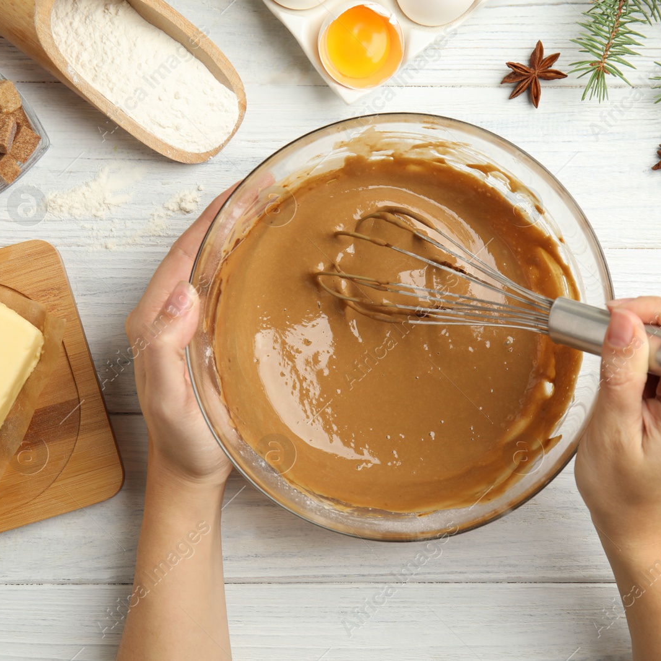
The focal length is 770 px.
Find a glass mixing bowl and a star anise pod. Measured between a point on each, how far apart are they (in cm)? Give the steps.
Glass mixing bowl: pixel (282, 211), depth ≈ 44.5 cm
Star anise pod: pixel (533, 74), depth ≈ 47.5 cm
Gap across the image ≈ 17.4 cm
Depth gap = 47.5 − 44.5 = 3.0 cm
Straight-line distance = √(gap across the image² + depth gap²) = √(17.4² + 3.0²) = 17.7 cm
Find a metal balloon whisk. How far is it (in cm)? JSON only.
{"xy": [534, 313], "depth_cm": 39.1}
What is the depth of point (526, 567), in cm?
48.5
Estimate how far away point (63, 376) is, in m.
0.48
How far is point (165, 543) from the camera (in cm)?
45.6
